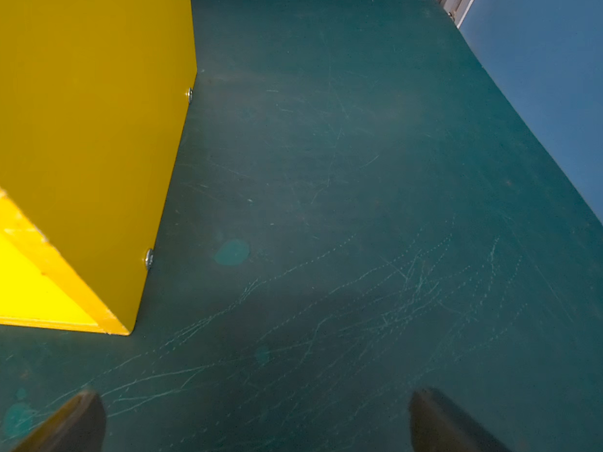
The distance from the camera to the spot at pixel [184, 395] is 14.5 cm.
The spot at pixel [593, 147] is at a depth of 28.4 cm.
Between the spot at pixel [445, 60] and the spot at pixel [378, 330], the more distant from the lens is the spot at pixel [445, 60].
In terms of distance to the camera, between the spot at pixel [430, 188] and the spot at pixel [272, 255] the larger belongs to the spot at pixel [430, 188].
